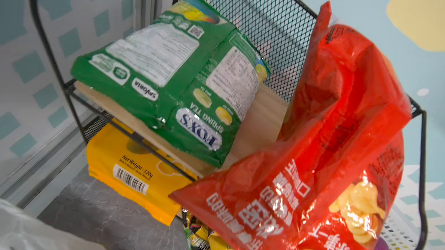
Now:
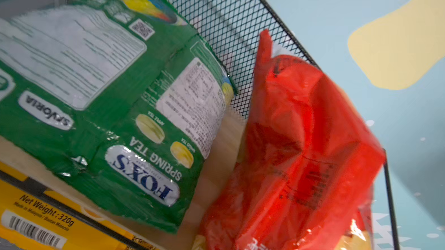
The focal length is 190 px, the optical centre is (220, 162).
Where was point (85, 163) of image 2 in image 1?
[164, 121]
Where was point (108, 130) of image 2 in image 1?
[177, 99]
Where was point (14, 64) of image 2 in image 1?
[129, 63]
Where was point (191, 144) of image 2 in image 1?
[230, 108]
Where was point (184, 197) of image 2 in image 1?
[225, 145]
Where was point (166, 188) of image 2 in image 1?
[213, 138]
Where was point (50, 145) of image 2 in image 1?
[147, 110]
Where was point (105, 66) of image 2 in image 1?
[175, 59]
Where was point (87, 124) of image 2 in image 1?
[165, 96]
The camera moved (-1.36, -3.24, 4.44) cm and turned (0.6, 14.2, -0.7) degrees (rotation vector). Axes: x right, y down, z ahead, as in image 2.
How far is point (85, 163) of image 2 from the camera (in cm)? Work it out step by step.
In image 1: (164, 121)
Lens distortion: small
With the camera's turn undone = (164, 121) rotated by (-0.6, -14.2, 0.7) degrees = (108, 117)
Parallax in y = 117 - 163 = -46 px
Pixels from centre = 117 - 162 = -45 px
Depth = (focal length * move down - pixels from centre * move ahead) / parallax = (190 * (-3.24) - (-45) * 4.44) / (-46) = (-615.6 - (-199.8)) / (-46) = -415.8 / (-46) = 9.0 cm
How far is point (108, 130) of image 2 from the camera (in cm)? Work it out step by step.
In image 1: (177, 99)
Lens distortion: small
With the camera's turn undone = (177, 99) rotated by (-0.6, -14.2, 0.7) degrees = (125, 95)
Parallax in y = 95 - 130 = -35 px
Pixels from centre = 95 - 162 = -67 px
Depth = (focal length * move down - pixels from centre * move ahead) / parallax = (190 * (-3.24) - (-67) * 4.44) / (-35) = (-615.6 - (-297.48)) / (-35) = -318.12 / (-35) = 9.1 cm
